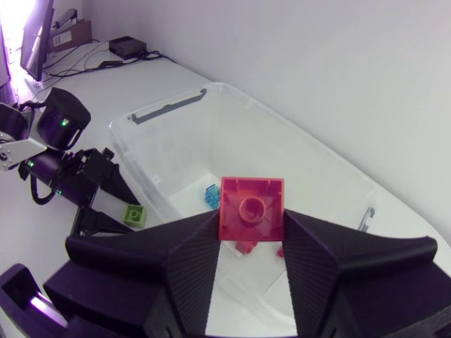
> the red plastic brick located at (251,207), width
3.1 cm
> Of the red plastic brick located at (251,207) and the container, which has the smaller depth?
the red plastic brick
